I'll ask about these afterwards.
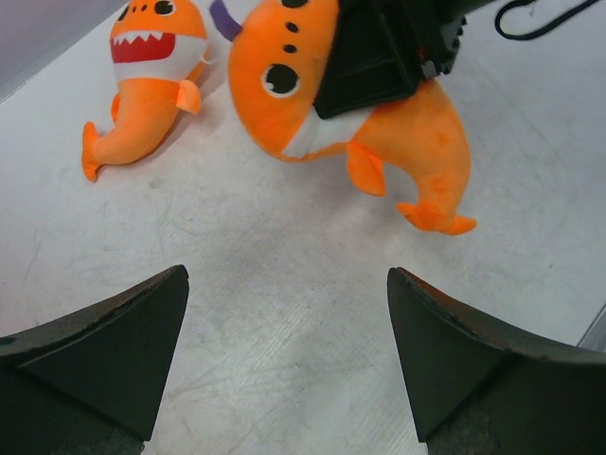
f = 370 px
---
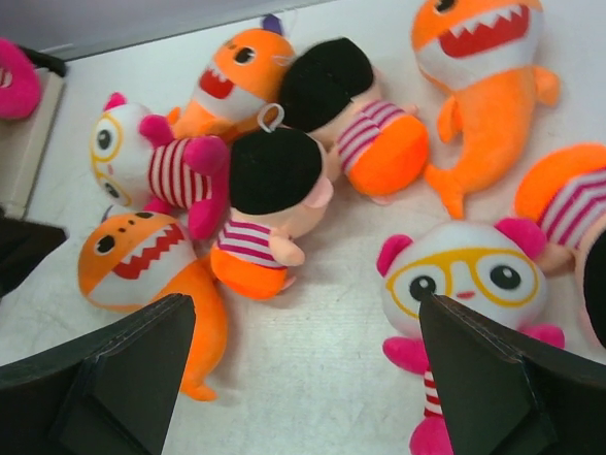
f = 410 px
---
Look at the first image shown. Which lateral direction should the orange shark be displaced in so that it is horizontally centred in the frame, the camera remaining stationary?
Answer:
right
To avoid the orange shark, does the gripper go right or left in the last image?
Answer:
left
